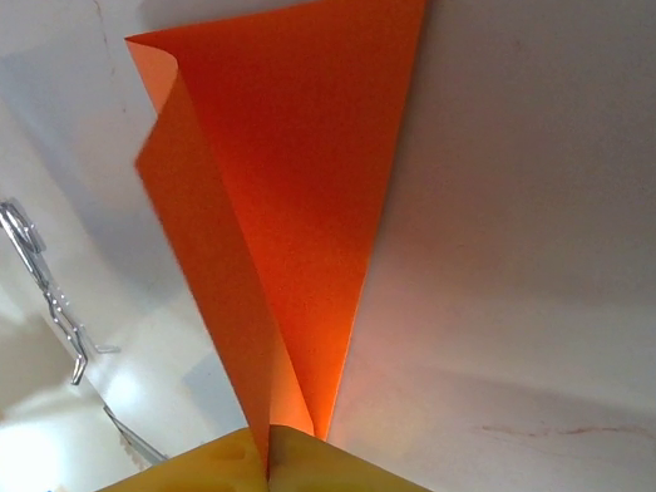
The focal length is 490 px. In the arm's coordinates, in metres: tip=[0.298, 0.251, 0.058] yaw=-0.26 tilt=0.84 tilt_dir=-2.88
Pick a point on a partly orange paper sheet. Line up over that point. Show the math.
Partly orange paper sheet: at (265, 162)
Going straight down, the gripper lands at: (403, 314)
Gap right in the picture ≈ -0.033 m
Gap up in the picture ≈ 0.033 m
Picture right, in the arm's axes = (cos(yaw), sin(yaw)) = (cos(-0.26), sin(-0.26)) = (0.966, -0.257)
Picture up, in the arm's axes = (-sin(yaw), cos(yaw)) = (0.257, 0.966)
Move = gap right × picture right + gap up × picture up = -0.033 × (0.966, -0.257) + 0.033 × (0.257, 0.966) = (-0.023, 0.040) m
New position = tip + move = (0.298, 0.251) + (-0.023, 0.040) = (0.275, 0.291) m
Distance to move = √((-0.023)² + 0.040²) = 0.046 m
Lined up already (within 0.02 m)? 0.046 ≥ 0.02, so no
